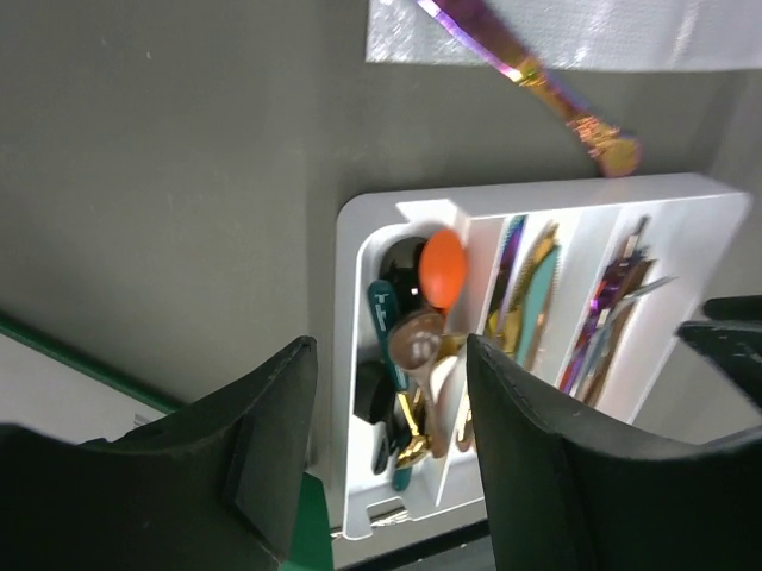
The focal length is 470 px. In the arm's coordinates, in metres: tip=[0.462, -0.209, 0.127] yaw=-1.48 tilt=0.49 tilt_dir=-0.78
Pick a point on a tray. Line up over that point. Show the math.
Tray: at (697, 213)
Where the gripper would land: (311, 219)
Offset right in the image ≈ 0.265 m
Offset up in the image ≈ -0.034 m
Image right, in the arm's axes = (cos(yaw), sin(yaw)) = (cos(-1.48), sin(-1.48)) = (0.091, -0.996)
Image up, in the arm's axes = (-sin(yaw), cos(yaw)) = (0.996, 0.091)
Move = offset right × image right + offset up × image up = 0.265 × (0.091, -0.996) + (-0.034) × (0.996, 0.091) = (-0.010, -0.267) m
Target = tip + move = (0.462, -0.209) + (-0.010, -0.267) = (0.452, -0.476) m
Length of the move = √((-0.010)² + (-0.267)²) = 0.267 m
Already lined up (within 0.02 m)? 0.267 ≥ 0.02, so no
